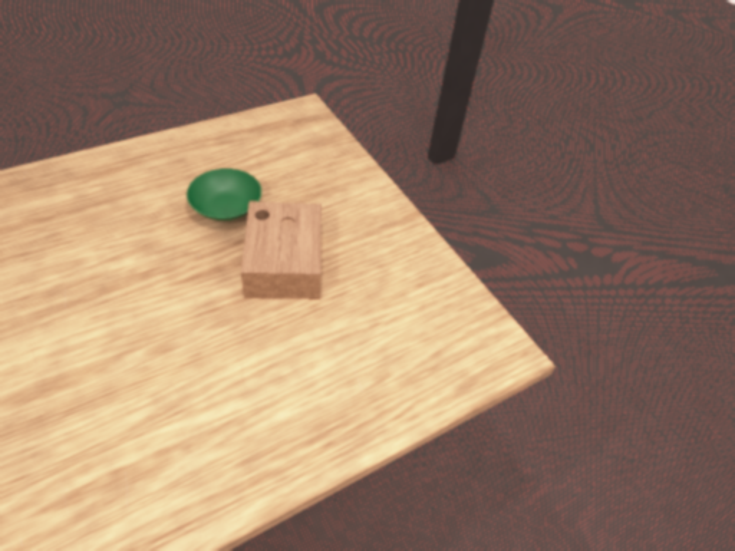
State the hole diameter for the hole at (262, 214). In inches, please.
1

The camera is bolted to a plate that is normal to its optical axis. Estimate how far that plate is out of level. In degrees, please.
41

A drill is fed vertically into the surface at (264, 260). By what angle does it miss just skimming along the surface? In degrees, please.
90

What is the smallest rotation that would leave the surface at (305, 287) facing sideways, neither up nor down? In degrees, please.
0

